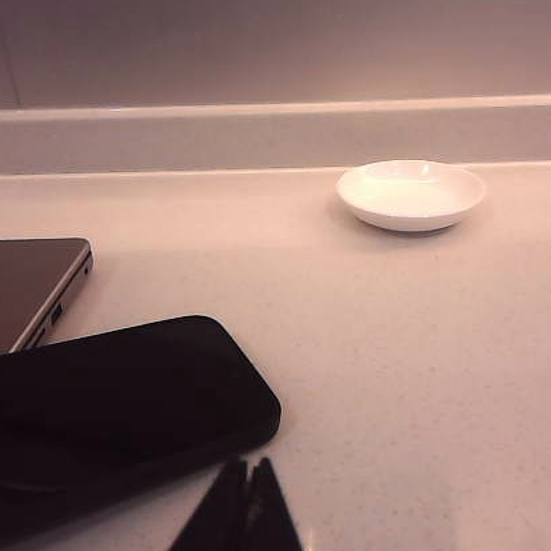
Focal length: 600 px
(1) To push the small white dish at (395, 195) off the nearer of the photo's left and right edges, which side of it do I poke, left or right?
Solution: left
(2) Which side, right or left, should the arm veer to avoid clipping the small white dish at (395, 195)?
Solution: left
